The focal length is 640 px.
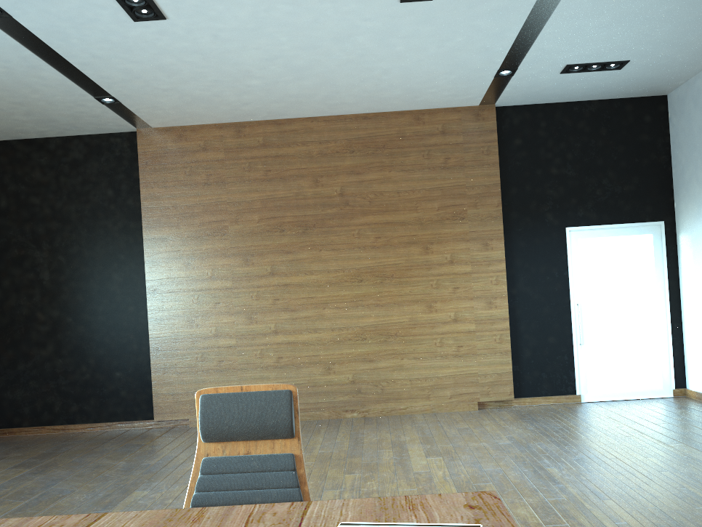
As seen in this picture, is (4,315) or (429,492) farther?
(4,315)

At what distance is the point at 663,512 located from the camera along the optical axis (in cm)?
388

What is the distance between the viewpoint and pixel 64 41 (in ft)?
17.9

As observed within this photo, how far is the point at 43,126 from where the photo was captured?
7744 millimetres

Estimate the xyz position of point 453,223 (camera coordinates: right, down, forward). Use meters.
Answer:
(1.25, -0.49, 7.89)

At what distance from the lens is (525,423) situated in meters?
6.79

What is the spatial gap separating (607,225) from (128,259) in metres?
5.94

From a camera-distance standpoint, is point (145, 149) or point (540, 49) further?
point (145, 149)

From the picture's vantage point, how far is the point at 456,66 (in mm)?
6584

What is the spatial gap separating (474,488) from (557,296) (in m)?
3.87

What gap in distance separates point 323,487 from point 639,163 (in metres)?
5.68

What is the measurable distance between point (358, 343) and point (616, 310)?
321cm

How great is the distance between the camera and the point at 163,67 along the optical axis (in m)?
6.16

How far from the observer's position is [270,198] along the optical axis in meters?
7.99

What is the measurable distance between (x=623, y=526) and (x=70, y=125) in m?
7.15

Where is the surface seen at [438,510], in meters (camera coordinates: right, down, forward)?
(0.25, 0.72, 1.83)

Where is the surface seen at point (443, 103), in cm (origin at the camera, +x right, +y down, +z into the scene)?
(111, -191, 780)

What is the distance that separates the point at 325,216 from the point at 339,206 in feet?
0.69

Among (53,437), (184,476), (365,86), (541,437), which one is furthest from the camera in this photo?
(53,437)

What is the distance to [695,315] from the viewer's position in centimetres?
750

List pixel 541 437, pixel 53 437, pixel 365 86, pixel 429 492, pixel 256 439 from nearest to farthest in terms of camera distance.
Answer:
pixel 256 439 < pixel 429 492 < pixel 541 437 < pixel 365 86 < pixel 53 437

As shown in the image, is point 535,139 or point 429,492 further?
point 535,139

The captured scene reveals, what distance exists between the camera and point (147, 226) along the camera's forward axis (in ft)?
26.3
